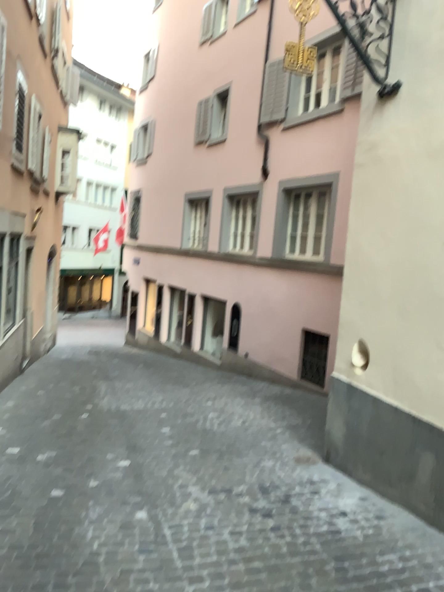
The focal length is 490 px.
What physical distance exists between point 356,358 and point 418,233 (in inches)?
51.3

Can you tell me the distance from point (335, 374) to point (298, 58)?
2891 mm

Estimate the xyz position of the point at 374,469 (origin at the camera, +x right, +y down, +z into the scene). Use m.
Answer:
(1.28, 1.48, 4.16)

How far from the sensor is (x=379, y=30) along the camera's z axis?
4234 mm

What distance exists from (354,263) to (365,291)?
32cm

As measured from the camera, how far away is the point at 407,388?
389 centimetres

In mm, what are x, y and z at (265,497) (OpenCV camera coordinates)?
(346, 1633, 3973)

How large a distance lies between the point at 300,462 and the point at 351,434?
59 cm

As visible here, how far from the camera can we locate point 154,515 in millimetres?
3609

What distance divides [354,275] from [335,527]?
2214mm

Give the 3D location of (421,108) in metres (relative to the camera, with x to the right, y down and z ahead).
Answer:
(1.53, -1.44, 3.82)

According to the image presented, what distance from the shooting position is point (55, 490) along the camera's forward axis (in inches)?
156

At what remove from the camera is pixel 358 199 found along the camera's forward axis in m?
4.57

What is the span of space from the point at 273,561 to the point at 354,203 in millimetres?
3093

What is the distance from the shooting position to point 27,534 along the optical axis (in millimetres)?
3201

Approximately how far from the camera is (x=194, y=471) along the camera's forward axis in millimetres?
4453

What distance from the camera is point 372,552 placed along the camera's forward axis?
315cm

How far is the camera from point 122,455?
15.8ft
